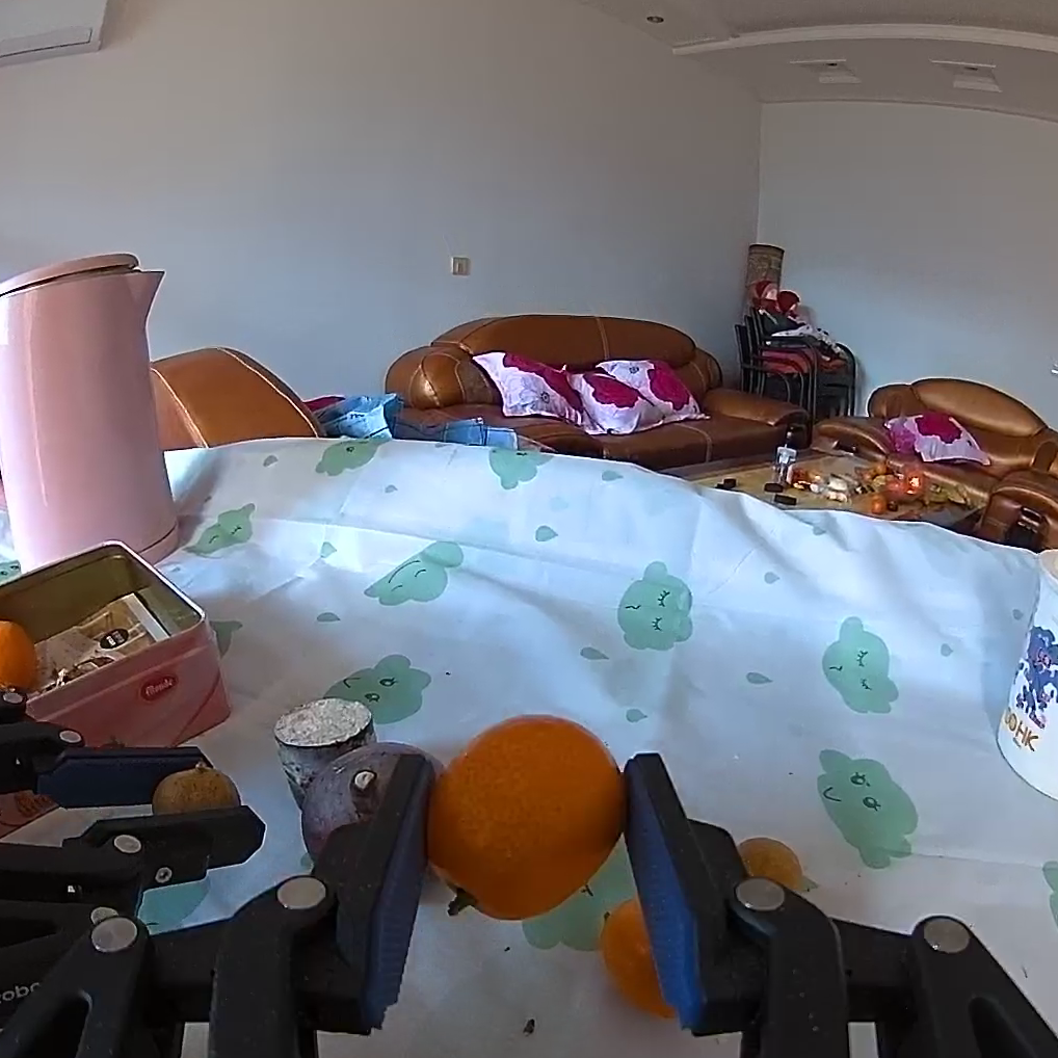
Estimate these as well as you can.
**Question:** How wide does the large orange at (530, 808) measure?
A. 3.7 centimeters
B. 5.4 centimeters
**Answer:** A.

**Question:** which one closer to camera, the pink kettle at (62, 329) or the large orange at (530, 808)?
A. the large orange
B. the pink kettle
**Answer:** A.

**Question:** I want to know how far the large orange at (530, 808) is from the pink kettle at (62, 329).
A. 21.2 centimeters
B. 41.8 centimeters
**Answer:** B.

